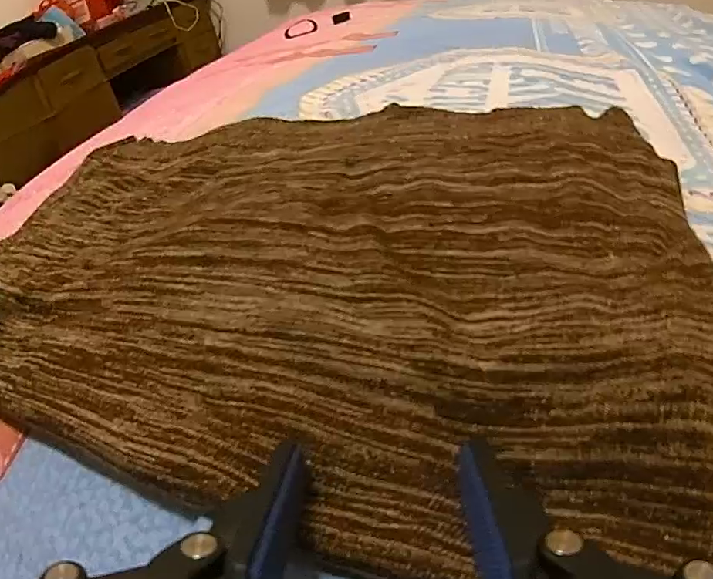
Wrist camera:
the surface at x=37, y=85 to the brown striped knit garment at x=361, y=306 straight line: 1571 mm
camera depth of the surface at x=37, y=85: 1146 mm
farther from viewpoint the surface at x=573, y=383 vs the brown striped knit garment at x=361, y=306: the brown striped knit garment at x=361, y=306
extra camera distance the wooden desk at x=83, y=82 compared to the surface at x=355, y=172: 1085 mm
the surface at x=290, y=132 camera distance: 300 mm
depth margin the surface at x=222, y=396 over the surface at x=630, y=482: 49 mm
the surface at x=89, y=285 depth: 206 mm
